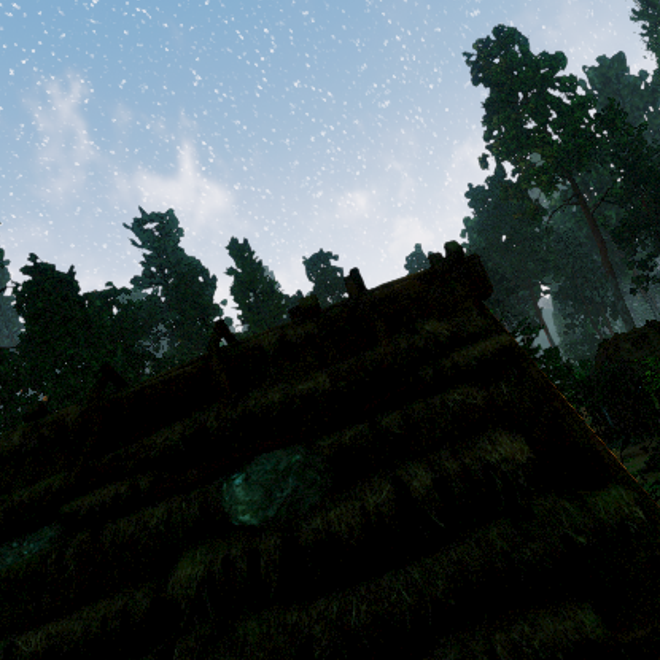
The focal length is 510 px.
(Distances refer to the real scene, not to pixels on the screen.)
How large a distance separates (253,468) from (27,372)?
52.4m

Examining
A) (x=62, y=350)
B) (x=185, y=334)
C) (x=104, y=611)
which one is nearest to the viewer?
(x=104, y=611)

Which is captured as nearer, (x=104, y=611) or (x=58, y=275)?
(x=104, y=611)

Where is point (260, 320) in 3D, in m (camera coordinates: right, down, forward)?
(-8.73, -1.19, 66.07)

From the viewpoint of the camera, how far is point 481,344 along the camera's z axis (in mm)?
5094

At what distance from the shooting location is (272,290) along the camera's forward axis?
222 ft

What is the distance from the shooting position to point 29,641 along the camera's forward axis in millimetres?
4251

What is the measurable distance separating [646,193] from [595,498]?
7314 centimetres

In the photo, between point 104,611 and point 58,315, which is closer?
point 104,611

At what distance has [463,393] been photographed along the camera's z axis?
15.2ft

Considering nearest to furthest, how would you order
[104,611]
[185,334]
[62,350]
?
[104,611], [62,350], [185,334]

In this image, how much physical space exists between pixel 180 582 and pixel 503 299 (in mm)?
74132

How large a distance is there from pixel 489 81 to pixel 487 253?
81.0 feet

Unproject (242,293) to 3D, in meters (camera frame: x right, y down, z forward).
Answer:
(-11.44, -4.85, 69.26)

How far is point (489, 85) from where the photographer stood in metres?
73.8

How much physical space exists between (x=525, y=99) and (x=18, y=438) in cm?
8154

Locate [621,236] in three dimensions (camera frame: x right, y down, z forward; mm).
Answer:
(37121, -11944, 62302)

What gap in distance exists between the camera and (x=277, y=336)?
669 cm

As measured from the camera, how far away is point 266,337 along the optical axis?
6737 millimetres

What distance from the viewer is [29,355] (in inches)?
1780

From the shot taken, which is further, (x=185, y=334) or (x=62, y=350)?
(x=185, y=334)

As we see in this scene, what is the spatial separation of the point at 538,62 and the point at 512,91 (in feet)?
15.1

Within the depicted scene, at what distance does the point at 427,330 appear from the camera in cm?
567
